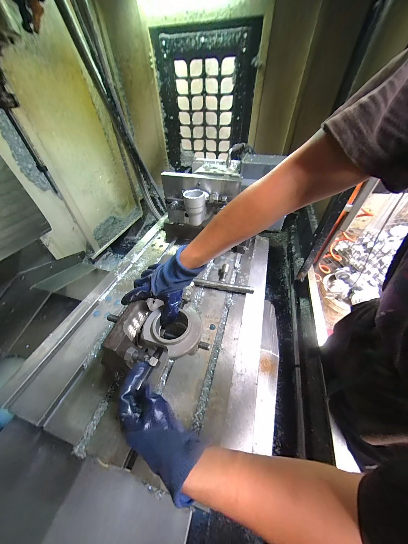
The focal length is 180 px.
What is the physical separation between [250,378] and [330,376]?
0.199 meters

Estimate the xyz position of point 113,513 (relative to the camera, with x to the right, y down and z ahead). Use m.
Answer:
(-0.172, 0.459, 0.335)

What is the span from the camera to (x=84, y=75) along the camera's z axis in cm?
90.3

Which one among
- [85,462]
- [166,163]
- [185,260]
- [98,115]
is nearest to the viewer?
[185,260]

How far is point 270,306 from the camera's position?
3.080ft

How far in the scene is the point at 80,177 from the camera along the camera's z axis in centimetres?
110.6

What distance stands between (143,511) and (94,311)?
482 mm

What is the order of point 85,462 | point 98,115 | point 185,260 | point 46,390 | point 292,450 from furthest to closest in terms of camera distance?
point 98,115
point 292,450
point 46,390
point 85,462
point 185,260

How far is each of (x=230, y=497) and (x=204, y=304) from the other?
0.431 metres

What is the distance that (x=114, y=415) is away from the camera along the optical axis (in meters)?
0.393

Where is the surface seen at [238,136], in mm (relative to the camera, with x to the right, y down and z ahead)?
(247, -956, 1250)

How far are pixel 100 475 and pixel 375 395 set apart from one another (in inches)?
22.85

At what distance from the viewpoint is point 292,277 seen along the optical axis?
0.999 meters

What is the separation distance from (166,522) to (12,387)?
1.483ft

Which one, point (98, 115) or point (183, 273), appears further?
point (98, 115)

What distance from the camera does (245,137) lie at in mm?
1296

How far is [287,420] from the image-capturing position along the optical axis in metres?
0.700

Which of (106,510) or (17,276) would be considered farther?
(17,276)

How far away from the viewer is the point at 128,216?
152.8 cm

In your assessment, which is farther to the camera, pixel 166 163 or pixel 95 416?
pixel 166 163

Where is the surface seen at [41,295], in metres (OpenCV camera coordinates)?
(-0.920, 0.135, 1.003)

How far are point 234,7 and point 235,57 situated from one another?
0.156m

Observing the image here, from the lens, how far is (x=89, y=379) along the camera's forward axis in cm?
44.9
